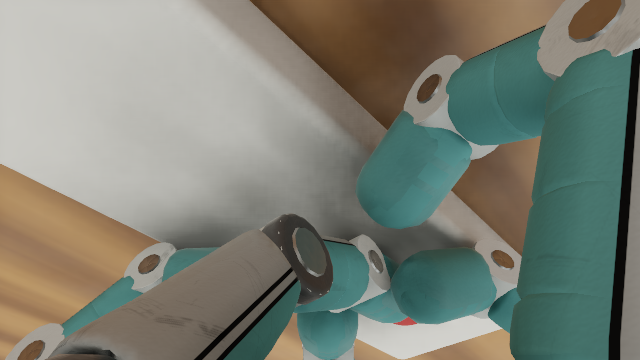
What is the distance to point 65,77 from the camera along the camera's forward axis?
0.086 metres

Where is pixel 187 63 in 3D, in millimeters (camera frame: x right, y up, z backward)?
(-25, 22, -84)

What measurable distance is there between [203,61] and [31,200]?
0.337 ft

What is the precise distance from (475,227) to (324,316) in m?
0.056

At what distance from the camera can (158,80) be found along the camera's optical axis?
0.087 metres

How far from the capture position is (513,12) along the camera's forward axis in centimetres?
9.9

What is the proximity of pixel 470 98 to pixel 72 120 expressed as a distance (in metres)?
0.081

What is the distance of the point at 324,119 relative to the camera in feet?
0.314

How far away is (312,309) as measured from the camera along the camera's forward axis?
0.309ft

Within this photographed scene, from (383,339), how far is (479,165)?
8.2 cm

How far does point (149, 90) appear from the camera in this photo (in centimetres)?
8.8

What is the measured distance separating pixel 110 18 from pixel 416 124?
0.196ft

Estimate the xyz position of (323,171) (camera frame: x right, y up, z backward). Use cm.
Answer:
(0.1, 0.2, -10.5)

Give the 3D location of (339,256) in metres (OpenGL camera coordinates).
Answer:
(0.004, -0.017, -0.098)

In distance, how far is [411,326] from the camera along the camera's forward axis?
0.166 m

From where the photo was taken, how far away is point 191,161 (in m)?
0.103

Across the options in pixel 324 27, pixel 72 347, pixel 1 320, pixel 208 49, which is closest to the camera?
pixel 72 347

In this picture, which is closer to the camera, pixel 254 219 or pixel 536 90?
pixel 536 90

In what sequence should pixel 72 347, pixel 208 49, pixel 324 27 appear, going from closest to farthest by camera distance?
pixel 72 347
pixel 208 49
pixel 324 27

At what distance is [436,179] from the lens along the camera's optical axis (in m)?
0.088

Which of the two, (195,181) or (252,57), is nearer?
(252,57)

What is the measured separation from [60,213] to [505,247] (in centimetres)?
14.6

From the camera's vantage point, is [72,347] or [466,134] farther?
[466,134]
